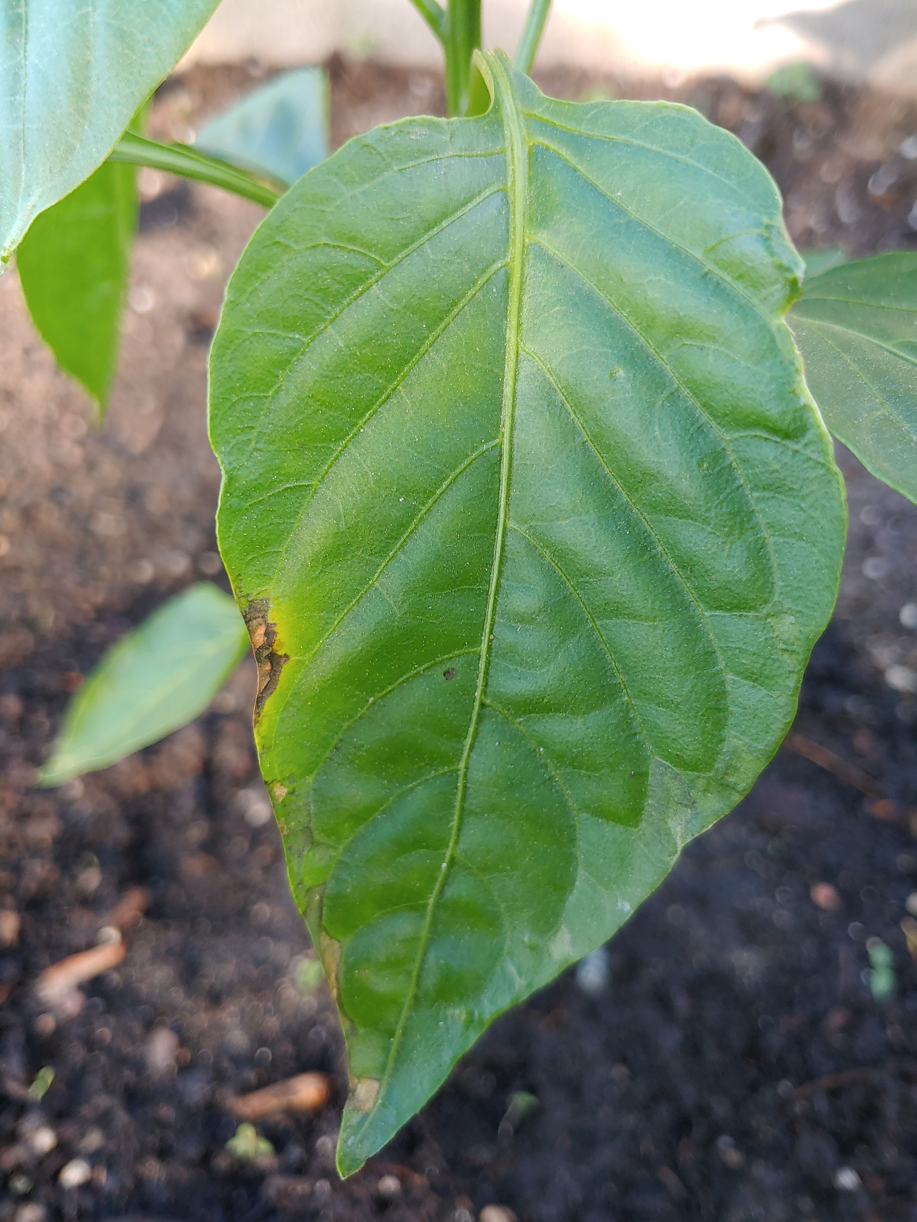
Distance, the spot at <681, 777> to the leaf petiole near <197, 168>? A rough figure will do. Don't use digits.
ten centimetres
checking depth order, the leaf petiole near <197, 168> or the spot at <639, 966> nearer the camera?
the leaf petiole near <197, 168>
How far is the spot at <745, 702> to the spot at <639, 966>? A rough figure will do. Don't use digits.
twelve centimetres
